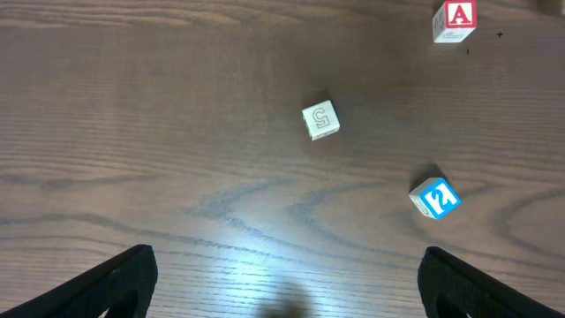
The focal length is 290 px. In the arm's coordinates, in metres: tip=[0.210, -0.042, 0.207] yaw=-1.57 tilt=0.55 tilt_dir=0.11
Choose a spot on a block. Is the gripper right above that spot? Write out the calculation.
Block: pixel (454, 25)
Spot straight below the gripper: (296, 209)
Error right in the picture ≈ 0.157 m
Error up in the picture ≈ 0.185 m
Picture right, in the arm's axes = (cos(yaw), sin(yaw)) = (cos(-1.57), sin(-1.57)) = (0.001, -1.000)
Picture up, in the arm's axes = (-sin(yaw), cos(yaw)) = (1.000, 0.001)
Move = error right · picture right + error up · picture up = 0.157 · (0.001, -1.000) + 0.185 · (1.000, 0.001) = (0.185, -0.157) m
Goal = tip + move = (0.210, -0.042) + (0.185, -0.157) = (0.395, -0.199) m
Length of the move = √(0.185² + (-0.157)²) = 0.243 m
Lined up (within 0.02 m)? 0.243 ≥ 0.02, so no
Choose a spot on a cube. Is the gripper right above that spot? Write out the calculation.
Cube: pixel (319, 115)
Spot straight below the gripper: (296, 209)
Error right in the picture ≈ 0.023 m
Error up in the picture ≈ 0.095 m
Picture right, in the arm's axes = (cos(yaw), sin(yaw)) = (cos(-1.57), sin(-1.57)) = (0.001, -1.000)
Picture up, in the arm's axes = (-sin(yaw), cos(yaw)) = (1.000, 0.001)
Move = error right · picture right + error up · picture up = 0.023 · (0.001, -1.000) + 0.095 · (1.000, 0.001) = (0.095, -0.023) m
Goal = tip + move = (0.210, -0.042) + (0.095, -0.023) = (0.305, -0.065) m
Length of the move = √(0.095² + (-0.023)²) = 0.098 m
Lined up (within 0.02 m)? 0.098 ≥ 0.02, so no
